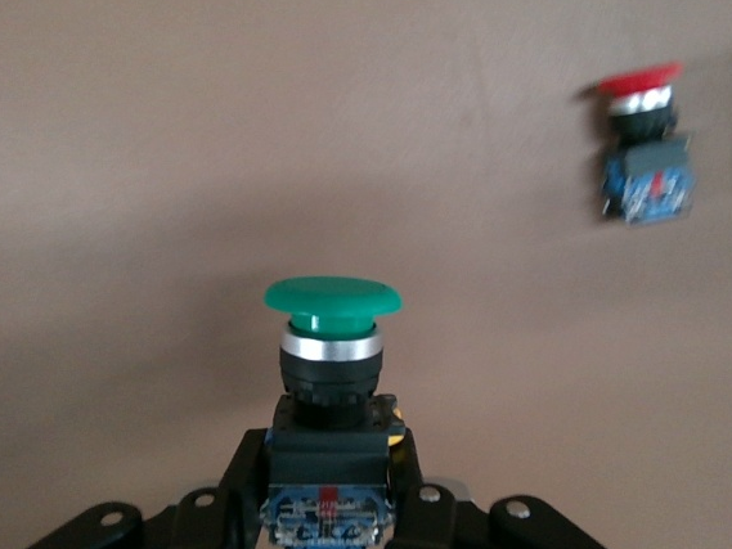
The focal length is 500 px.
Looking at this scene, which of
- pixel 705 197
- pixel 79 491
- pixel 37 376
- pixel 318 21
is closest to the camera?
pixel 318 21

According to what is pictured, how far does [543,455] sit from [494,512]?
0.824 ft

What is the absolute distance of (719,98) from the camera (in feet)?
0.915

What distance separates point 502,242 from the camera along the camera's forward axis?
0.977 ft

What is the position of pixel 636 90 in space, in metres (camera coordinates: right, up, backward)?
(0.137, 0.094, -0.253)

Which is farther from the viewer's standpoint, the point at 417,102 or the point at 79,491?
the point at 79,491

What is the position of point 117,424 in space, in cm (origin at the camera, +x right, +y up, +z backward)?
(-16.4, -10.0, -32.5)

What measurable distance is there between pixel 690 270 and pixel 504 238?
117mm

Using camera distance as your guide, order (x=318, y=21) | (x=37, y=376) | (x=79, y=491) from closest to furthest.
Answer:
(x=318, y=21)
(x=37, y=376)
(x=79, y=491)

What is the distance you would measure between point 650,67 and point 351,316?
0.817 ft

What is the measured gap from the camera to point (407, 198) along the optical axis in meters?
0.291

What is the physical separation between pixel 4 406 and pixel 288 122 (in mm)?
263

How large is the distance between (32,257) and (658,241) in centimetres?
37.8

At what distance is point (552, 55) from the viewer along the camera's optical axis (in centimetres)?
27.3

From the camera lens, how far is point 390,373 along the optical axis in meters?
0.318

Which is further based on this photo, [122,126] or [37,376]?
[37,376]

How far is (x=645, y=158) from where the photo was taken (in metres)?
0.259

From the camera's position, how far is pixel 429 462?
333 mm

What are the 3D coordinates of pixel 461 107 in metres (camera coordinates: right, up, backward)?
(0.053, 0.094, -0.279)

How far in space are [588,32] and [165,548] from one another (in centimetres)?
30.0

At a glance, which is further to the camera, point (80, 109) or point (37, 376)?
point (37, 376)

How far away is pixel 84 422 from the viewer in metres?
0.325

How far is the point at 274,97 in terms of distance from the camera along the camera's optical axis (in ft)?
0.909
